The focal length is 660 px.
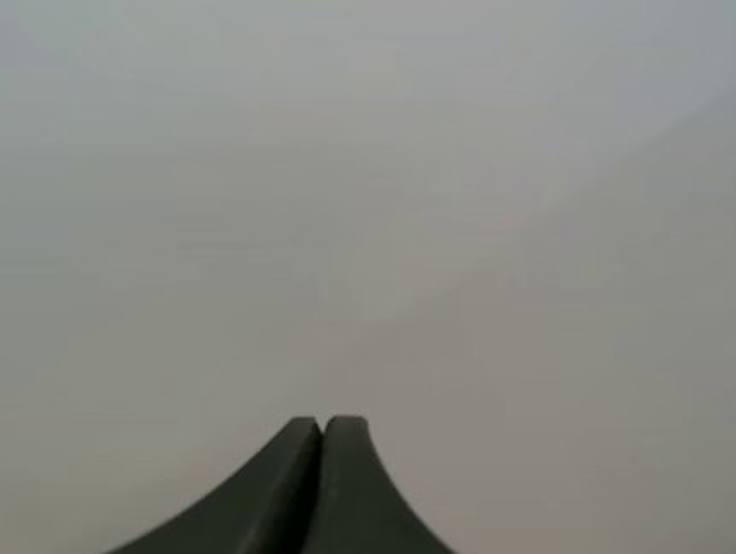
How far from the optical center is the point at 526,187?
0.35m

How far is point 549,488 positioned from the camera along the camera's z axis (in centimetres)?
43.2

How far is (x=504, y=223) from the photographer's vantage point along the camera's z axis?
35.8cm

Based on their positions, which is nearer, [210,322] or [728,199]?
[728,199]

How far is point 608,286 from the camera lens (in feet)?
1.21

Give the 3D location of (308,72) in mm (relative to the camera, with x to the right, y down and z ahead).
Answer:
(-30, -102, 330)

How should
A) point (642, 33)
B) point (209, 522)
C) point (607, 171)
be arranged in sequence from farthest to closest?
point (607, 171) → point (642, 33) → point (209, 522)

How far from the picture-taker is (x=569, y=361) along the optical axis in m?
0.39

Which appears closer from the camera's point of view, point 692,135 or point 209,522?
point 209,522

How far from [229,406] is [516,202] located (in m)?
0.22

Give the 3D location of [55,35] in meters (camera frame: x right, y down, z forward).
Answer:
(-0.155, -0.120, 0.332)

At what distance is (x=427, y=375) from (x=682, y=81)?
0.702ft

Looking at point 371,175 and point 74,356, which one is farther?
point 74,356

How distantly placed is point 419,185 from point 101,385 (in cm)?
23.8

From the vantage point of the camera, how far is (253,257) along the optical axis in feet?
1.24

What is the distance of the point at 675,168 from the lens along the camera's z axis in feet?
1.11

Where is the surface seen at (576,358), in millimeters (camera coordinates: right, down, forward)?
(124, 48, 390)

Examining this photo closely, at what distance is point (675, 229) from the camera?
1.154 ft

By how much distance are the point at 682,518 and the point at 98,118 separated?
17.25 inches

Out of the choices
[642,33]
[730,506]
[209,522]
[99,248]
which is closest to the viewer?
[209,522]

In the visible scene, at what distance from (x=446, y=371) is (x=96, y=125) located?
0.783ft

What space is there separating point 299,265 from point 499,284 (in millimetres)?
114

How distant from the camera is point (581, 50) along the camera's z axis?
316 mm
